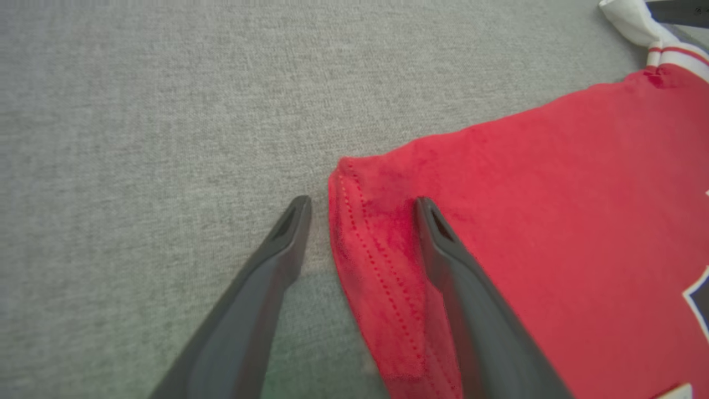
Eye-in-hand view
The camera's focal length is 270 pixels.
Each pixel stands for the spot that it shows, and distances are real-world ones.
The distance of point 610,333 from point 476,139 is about 9.5 cm.
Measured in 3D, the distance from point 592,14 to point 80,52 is 32.9 cm.
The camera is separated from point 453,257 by 7.6 cm.
